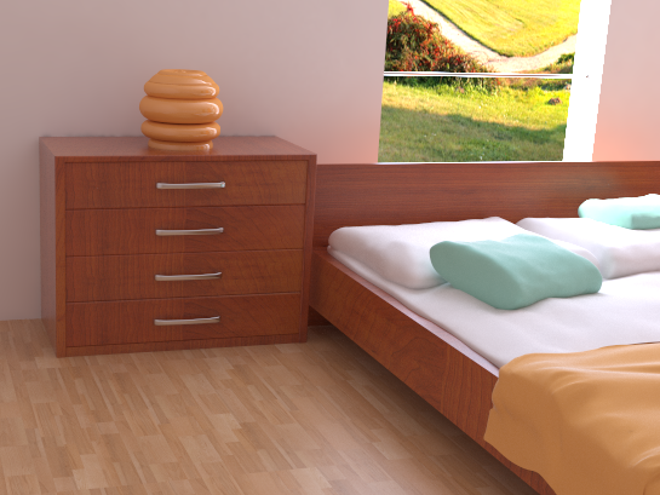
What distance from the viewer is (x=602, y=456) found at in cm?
210

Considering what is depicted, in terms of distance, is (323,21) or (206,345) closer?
(206,345)

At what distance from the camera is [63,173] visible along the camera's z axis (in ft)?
10.1

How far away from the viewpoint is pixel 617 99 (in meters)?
4.21

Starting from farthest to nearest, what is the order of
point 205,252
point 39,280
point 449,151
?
point 449,151 → point 39,280 → point 205,252

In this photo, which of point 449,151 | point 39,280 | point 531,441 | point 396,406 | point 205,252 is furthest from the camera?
point 449,151

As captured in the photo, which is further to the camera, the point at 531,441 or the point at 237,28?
the point at 237,28

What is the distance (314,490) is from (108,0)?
5.88 feet

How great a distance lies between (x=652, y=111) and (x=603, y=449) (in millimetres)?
2465

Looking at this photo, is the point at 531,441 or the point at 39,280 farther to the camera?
the point at 39,280

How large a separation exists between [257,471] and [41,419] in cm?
62

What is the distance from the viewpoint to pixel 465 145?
20.8ft

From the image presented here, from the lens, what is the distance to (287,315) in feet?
11.4

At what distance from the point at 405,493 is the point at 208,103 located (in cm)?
140

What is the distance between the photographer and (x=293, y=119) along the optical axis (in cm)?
375

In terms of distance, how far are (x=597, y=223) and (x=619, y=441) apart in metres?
1.71

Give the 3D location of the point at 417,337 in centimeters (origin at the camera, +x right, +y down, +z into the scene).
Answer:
(23, 24, 285)

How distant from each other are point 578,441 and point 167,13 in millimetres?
2034

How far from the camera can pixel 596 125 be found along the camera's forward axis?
420 centimetres

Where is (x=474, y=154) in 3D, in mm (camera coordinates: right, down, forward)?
(833, -541, 6357)

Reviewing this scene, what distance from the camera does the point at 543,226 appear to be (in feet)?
12.1

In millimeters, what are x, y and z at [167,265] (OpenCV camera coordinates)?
(-500, 56, 3280)

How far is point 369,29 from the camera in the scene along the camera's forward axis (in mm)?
3777
